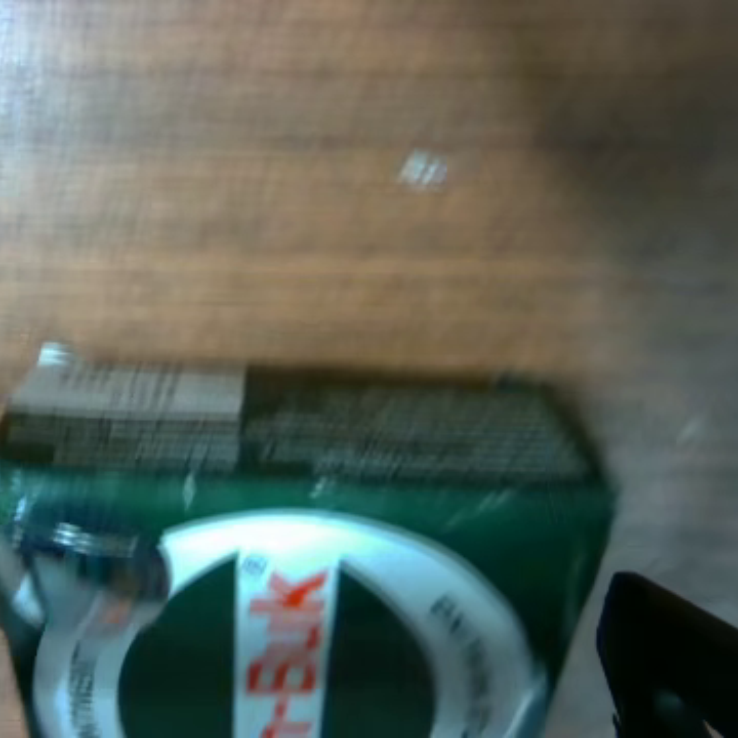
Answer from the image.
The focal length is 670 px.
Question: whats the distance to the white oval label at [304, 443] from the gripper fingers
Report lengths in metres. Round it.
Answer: 0.04

